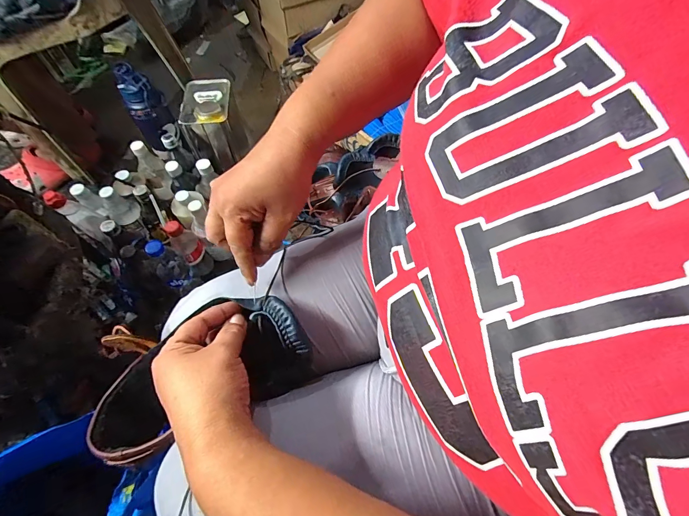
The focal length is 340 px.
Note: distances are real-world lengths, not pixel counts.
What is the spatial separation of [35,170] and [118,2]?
502 millimetres

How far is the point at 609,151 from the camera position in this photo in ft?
0.43

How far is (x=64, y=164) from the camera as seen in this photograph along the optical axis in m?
0.90

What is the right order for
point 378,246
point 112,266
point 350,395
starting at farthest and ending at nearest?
point 112,266 → point 350,395 → point 378,246

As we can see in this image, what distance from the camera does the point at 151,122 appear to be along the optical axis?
80.5cm

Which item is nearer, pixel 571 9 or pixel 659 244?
pixel 659 244

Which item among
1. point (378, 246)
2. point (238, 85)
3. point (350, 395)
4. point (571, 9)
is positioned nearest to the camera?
point (571, 9)

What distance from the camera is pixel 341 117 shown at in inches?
11.10

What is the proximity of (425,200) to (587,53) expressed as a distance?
88 millimetres

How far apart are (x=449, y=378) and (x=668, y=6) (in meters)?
0.19

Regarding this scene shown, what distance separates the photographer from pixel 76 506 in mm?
507

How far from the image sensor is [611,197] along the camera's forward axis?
0.428 ft

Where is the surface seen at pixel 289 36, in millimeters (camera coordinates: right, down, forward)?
(-156, -632, 966)

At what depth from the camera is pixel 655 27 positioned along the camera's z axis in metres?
0.12

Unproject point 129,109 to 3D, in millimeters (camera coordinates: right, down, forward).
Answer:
(-492, -340, 775)

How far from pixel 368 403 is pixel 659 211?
0.24 meters

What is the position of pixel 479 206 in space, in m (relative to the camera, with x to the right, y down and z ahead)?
(0.065, -0.025, 0.163)

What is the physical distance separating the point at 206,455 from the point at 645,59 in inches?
10.97

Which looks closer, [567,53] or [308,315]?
[567,53]

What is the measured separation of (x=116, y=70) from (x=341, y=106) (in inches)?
28.67

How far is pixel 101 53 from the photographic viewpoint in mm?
1217

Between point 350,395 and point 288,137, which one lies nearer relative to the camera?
point 288,137

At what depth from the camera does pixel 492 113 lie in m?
0.16
